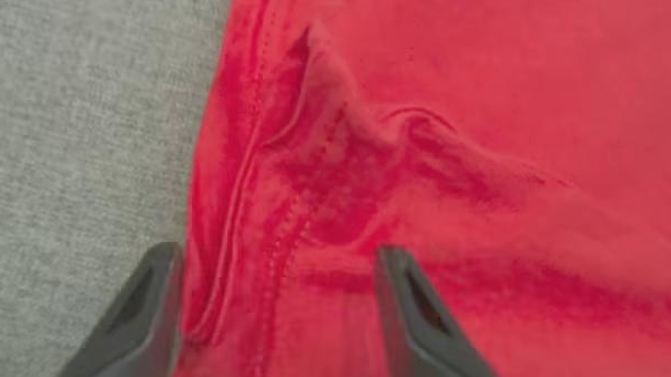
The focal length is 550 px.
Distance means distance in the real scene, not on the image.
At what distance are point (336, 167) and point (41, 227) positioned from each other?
6.6 centimetres

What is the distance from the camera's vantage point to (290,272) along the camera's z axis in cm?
12.0

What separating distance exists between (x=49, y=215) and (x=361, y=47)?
8.8cm

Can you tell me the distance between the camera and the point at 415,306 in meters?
0.092

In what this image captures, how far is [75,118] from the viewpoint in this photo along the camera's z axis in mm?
119

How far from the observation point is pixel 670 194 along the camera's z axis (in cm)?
17.3

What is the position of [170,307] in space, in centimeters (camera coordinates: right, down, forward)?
(-2.8, 2.0, 8.7)

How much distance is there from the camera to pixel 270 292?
0.116 m

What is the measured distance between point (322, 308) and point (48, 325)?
5.8 centimetres

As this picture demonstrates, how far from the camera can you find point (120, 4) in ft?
0.441

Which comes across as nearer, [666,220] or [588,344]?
[588,344]

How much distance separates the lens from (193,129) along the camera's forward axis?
0.420 ft

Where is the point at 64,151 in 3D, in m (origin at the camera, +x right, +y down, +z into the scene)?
(-0.060, -0.009, 0.115)

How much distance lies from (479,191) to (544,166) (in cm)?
2.7

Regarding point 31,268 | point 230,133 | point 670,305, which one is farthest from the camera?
point 670,305

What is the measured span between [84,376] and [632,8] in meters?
0.207

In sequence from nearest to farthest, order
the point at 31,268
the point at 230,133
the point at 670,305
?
1. the point at 31,268
2. the point at 230,133
3. the point at 670,305

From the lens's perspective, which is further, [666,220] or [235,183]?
[666,220]

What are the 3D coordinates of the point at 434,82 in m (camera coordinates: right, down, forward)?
(0.026, -0.029, 0.156)

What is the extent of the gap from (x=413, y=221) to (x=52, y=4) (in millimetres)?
102

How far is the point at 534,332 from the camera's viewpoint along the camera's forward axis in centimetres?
14.0

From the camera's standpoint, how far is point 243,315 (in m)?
0.112
